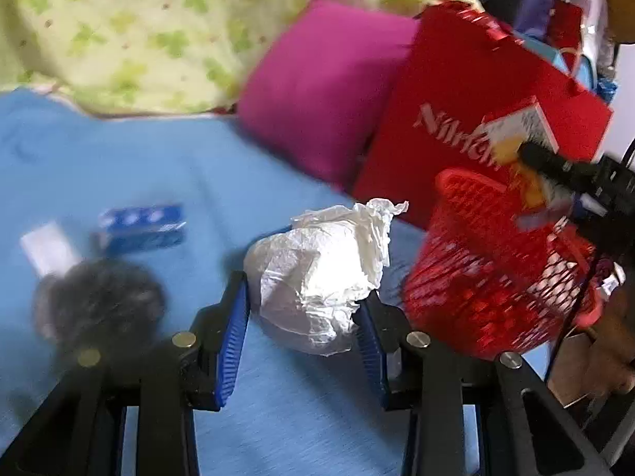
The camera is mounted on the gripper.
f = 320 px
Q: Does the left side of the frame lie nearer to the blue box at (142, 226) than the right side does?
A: yes
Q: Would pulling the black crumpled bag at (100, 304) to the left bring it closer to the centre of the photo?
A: no
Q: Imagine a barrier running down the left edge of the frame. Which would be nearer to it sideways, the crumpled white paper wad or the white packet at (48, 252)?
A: the white packet
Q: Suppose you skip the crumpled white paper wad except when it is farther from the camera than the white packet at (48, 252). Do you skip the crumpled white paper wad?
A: yes
